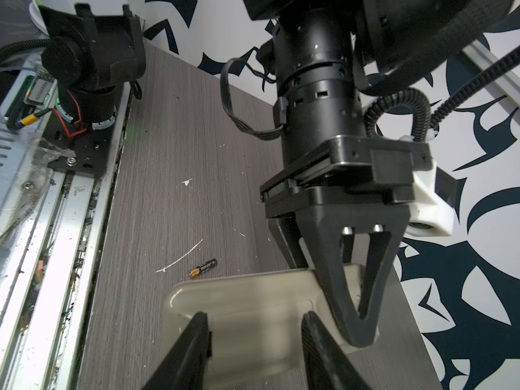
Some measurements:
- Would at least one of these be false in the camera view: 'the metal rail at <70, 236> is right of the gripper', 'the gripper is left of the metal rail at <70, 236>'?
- yes
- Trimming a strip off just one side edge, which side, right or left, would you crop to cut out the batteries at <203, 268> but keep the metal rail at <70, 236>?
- right
